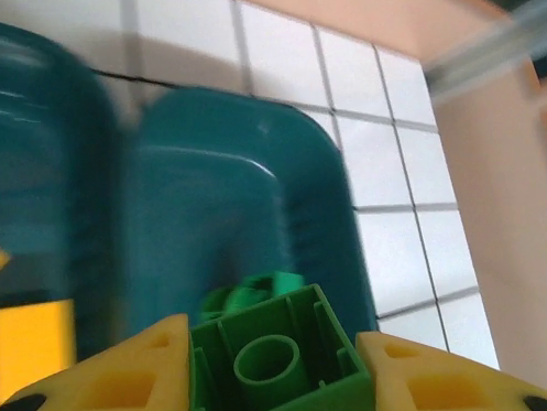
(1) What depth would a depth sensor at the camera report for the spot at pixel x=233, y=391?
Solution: 3.8 inches
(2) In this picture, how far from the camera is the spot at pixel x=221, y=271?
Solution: 11.9 inches
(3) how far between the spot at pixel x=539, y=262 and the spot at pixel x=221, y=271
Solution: 16.1 inches
